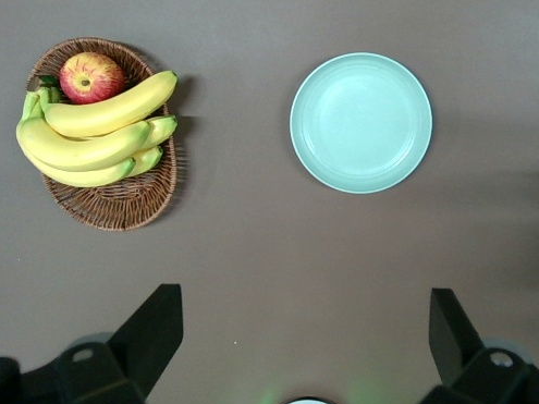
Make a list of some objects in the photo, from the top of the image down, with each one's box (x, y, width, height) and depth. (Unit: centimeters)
brown wicker basket: [26, 37, 151, 194], 64.0 cm
turquoise plate: [290, 52, 142, 142], 61.1 cm
red apple: [59, 52, 65, 53], 55.0 cm
yellow banana: [42, 71, 135, 66], 54.1 cm
yellow banana: [16, 88, 135, 83], 54.3 cm
yellow banana: [73, 114, 104, 36], 56.4 cm
yellow banana: [126, 146, 37, 31], 58.1 cm
yellow banana: [23, 149, 113, 38], 55.6 cm

